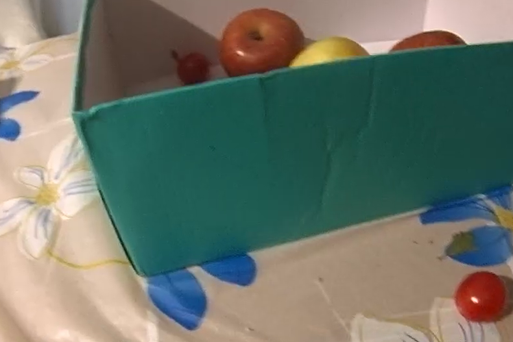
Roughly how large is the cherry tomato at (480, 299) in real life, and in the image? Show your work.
Actual size ≈ 2.5 cm
Edges: (480, 270), (480, 322)
Apparent size = 322 − 270 = 52 px
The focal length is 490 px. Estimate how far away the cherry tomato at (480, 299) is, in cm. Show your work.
Depth = focal length × actual size ÷ apparent size = 490 × 2.5 ÷ 52 = 23.6 cm
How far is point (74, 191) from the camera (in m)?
0.29
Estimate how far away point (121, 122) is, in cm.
18.1
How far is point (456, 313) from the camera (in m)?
0.23
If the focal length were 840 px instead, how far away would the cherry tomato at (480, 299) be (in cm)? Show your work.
Depth = focal length × actual size ÷ apparent size = 840 × 2.5 ÷ 52 = 40.4 cm
